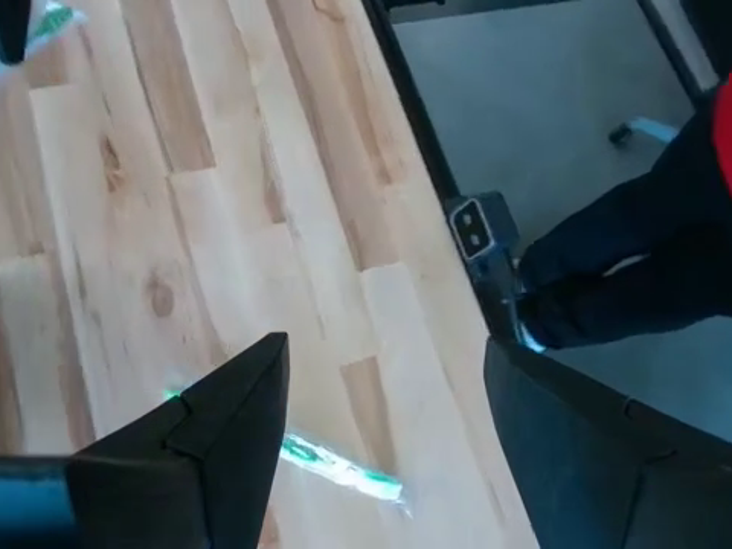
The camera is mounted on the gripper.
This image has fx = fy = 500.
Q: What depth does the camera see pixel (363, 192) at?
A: 437 mm
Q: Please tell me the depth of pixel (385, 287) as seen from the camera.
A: 417 mm
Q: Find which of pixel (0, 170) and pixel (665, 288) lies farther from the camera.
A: Pixel (665, 288)
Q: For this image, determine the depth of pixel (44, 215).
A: 369 mm
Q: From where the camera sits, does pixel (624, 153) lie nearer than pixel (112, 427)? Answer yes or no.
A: No
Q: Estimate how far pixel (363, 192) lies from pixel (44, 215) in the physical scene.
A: 257 mm
